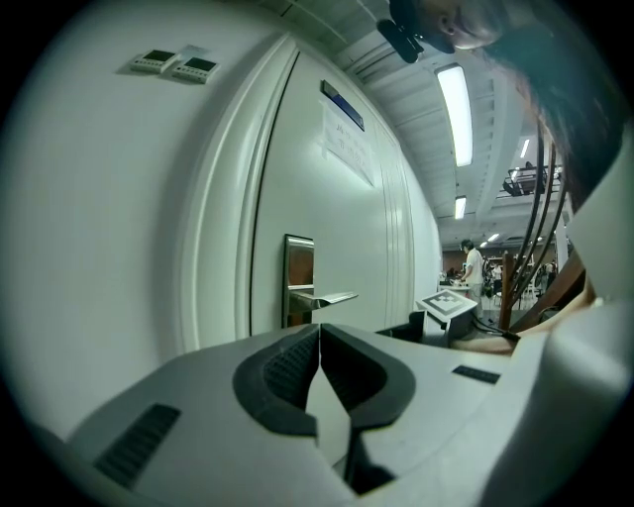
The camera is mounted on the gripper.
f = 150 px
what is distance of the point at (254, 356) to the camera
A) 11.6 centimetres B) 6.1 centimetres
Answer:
B
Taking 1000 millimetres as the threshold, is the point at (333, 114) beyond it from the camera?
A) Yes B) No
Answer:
B
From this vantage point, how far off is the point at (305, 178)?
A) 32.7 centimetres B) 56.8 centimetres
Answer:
A
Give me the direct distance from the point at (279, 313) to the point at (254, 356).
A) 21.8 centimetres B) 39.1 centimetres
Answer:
A
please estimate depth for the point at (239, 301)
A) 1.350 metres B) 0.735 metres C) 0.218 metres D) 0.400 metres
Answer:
C
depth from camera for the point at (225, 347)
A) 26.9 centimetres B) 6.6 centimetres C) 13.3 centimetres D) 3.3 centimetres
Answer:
B
